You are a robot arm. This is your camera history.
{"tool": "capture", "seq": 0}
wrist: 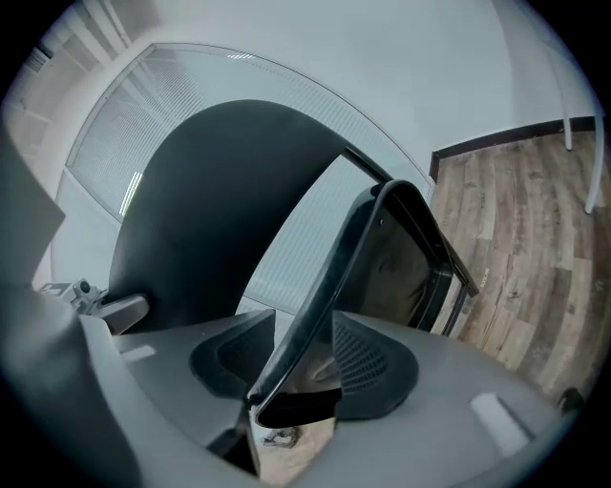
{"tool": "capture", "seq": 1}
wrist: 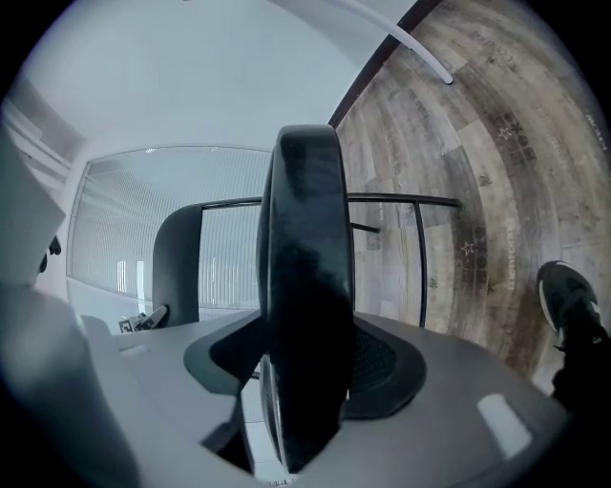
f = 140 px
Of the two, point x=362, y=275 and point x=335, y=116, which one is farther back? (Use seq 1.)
point x=335, y=116
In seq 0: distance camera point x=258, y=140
~15 cm
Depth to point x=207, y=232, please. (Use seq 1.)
~76 cm
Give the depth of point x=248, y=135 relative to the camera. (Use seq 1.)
~87 cm
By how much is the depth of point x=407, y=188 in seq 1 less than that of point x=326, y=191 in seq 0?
14 cm
